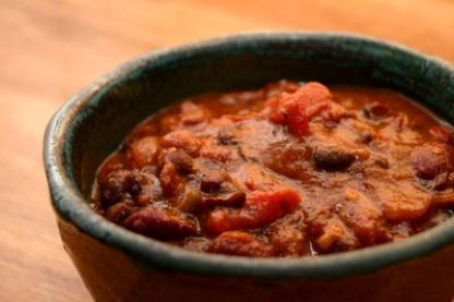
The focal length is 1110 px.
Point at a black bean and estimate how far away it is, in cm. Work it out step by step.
Position in the image: (333, 157)
Opposite edges: (313, 156), (354, 159)
Size in the image = sqrt((354 - 313)**2 + (159 - 156)**2) = 41 px
Real size ~ 1.2 cm
Distance = focal length * real size / size in the image = 1110 * 1.2 / 41 = 32.5 cm
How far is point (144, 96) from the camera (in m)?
0.357
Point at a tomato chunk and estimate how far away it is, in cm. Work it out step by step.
Position in the image: (253, 210)
Opposite edges: (205, 227), (299, 196)
Size in the image = sqrt((299 - 205)**2 + (227 - 196)**2) = 99 px
Real size ~ 2.7 cm
Distance = focal length * real size / size in the image = 1110 * 2.7 / 99 = 30.3 cm
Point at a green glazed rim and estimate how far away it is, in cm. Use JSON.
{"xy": [279, 267], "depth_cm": 25.6}
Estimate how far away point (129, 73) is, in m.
0.348
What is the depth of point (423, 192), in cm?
31.4
